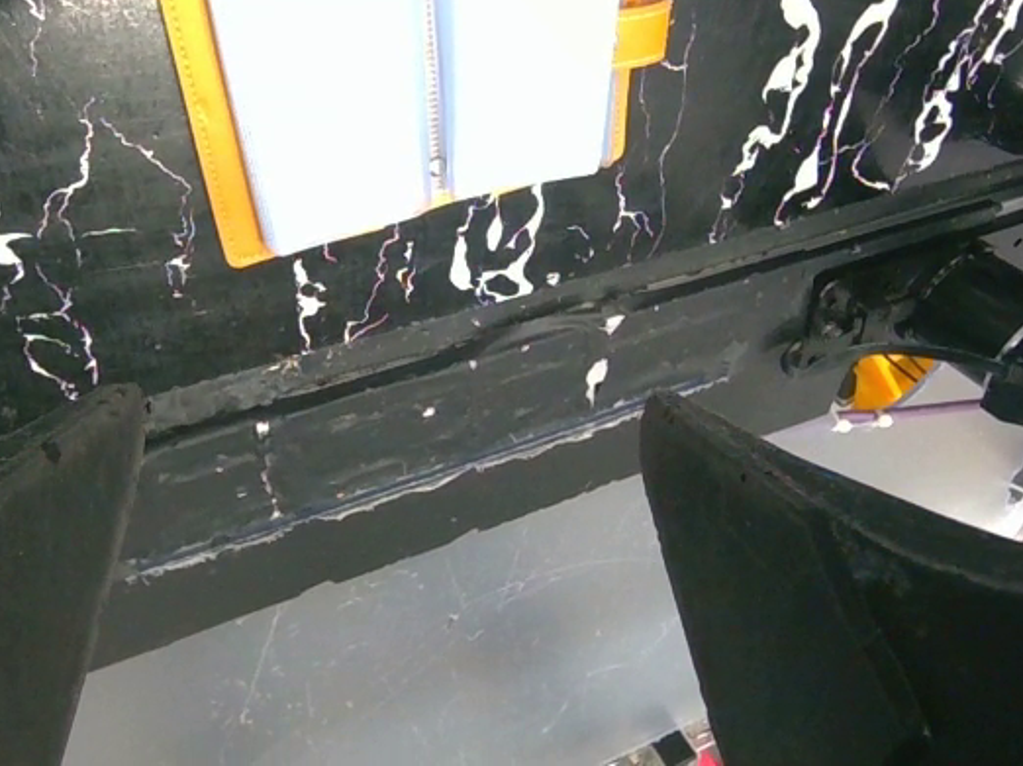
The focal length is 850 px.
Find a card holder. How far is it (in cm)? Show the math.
Pixel: (412, 46)
Opposite edges: (188, 116), (668, 0)
Size in pixels = √((668 - 188)² + (116 - 0)²) = 494 px
Actual size ≈ 16.7 cm
Distance from the camera = focal length · actual size / size in pixels = 850 · 16.7 / 494 = 28.7 cm
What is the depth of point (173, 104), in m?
0.26
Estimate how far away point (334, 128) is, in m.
0.27
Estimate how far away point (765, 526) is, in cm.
9.9
